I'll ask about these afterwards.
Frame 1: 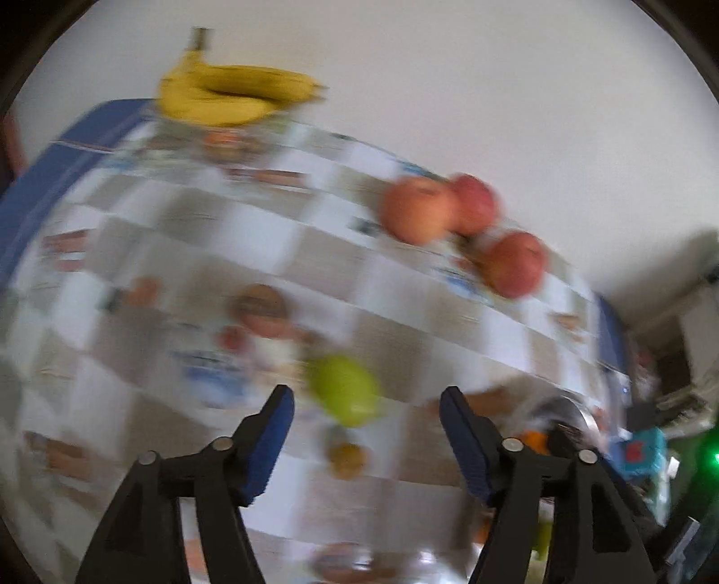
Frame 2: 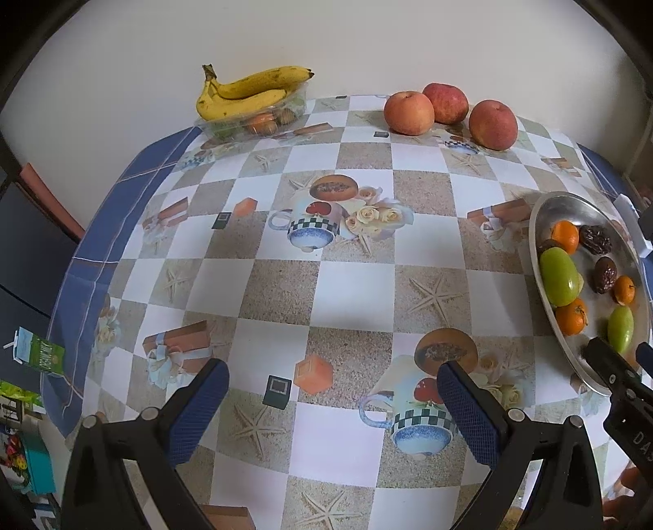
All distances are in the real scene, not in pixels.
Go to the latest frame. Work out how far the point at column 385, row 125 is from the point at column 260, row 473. Approx. 0.443 m.
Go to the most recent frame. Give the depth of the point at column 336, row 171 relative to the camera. Approx. 0.268 m.
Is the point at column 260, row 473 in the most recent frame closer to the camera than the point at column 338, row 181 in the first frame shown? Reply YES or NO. YES.
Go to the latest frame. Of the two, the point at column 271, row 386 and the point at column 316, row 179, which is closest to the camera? The point at column 271, row 386.
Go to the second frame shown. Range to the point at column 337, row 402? Approx. 0.169 m.
